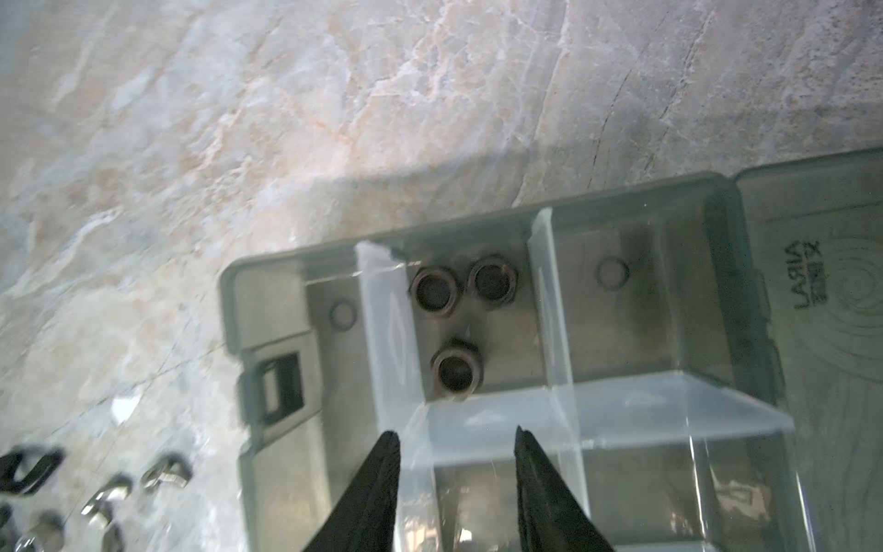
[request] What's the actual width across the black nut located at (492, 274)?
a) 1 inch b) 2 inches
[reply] a)
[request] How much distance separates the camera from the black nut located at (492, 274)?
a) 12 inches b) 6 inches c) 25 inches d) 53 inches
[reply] b)
